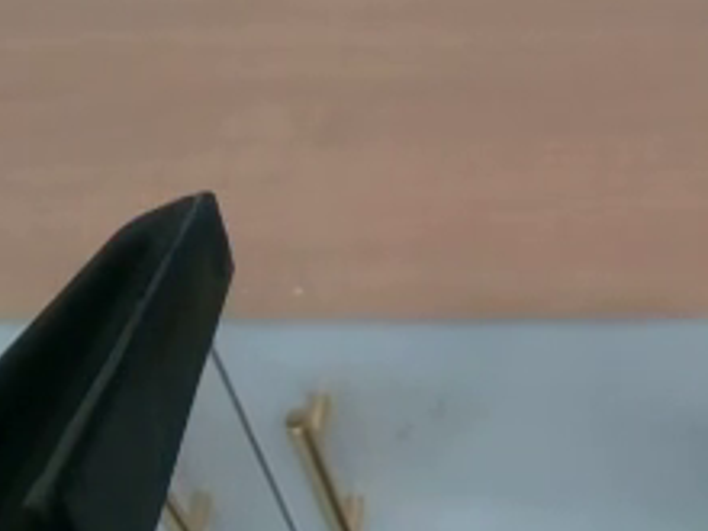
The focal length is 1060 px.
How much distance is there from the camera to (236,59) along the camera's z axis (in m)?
0.508

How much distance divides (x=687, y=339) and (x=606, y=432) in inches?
3.83

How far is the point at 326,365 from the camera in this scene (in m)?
0.460

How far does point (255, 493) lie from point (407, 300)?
0.730 ft

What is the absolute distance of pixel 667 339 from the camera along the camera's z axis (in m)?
0.411

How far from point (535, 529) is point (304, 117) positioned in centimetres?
27.8

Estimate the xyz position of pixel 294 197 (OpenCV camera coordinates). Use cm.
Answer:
(-2.2, -2.8, 44.5)

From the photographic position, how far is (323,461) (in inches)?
20.01

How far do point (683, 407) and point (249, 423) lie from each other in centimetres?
20.4

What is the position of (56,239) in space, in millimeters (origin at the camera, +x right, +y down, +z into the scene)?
(-116, -11, 451)

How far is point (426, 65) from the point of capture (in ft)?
1.600

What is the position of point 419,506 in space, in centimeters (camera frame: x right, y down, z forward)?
(3.8, 13.3, 58.1)

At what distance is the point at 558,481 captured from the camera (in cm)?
54.1

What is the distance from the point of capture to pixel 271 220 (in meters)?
0.438

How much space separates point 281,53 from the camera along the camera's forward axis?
19.97 inches

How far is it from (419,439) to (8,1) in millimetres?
299

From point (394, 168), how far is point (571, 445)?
168 mm

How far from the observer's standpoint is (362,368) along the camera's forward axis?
46.0cm
